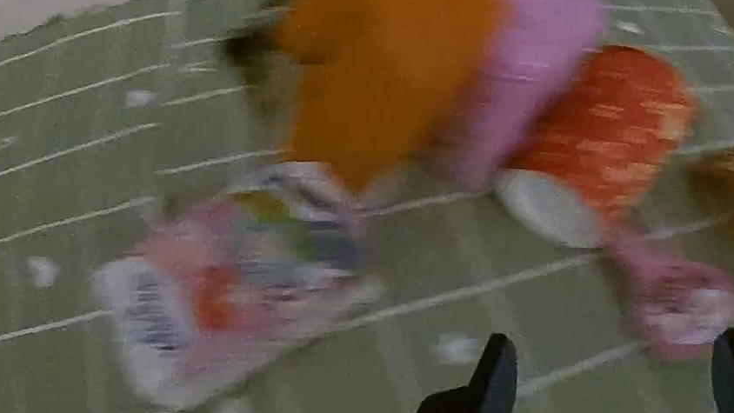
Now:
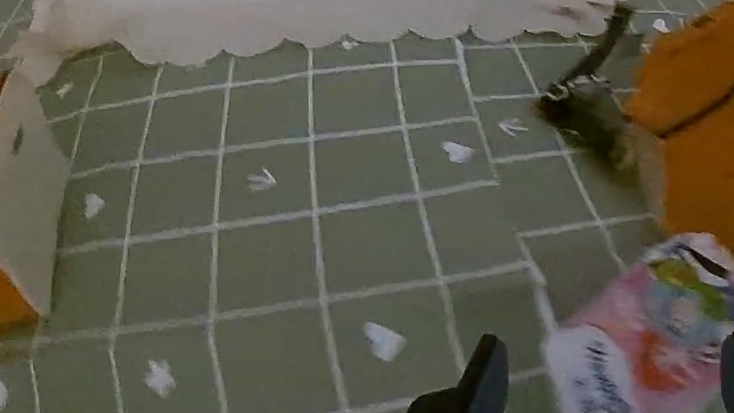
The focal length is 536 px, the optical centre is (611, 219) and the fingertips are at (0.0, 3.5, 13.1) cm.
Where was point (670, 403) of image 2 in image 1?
[228, 344]
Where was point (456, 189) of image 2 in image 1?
[122, 134]
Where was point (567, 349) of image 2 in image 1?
[115, 279]
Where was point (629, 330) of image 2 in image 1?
[191, 265]
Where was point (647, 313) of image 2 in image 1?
[218, 247]
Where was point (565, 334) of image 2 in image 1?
[114, 264]
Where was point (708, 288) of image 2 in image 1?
[298, 222]
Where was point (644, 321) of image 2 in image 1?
[213, 256]
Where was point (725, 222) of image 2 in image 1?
[339, 149]
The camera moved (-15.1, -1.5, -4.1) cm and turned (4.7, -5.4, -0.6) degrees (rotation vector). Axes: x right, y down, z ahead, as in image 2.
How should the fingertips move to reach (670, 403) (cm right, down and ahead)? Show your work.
In image 1: (228, 344)
Lens distortion: too large to triangulate
Estimated depth ≈ 20.5 cm
Right of the camera ≈ 2.4 cm
Down from the camera ≈ 7.4 cm
Offset = (right, down, depth) - fingertips = (2.4, 7.4, 20.5) - (0.0, 3.5, 13.1) = (2.4, 3.9, 7.4) cm
Between the fingers? no
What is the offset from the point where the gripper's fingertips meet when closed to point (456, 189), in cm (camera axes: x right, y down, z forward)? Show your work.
In image 1: (122, 134)
Lens distortion: too large to triangulate
Estimated depth ≈ 24.8 cm
Right of the camera ≈ -7.4 cm
Down from the camera ≈ -1.4 cm
Offset = (right, down, depth) - fingertips = (-7.4, -1.4, 24.8) - (0.0, 3.5, 13.1) = (-7.4, -4.9, 11.7) cm
Between the fingers? no
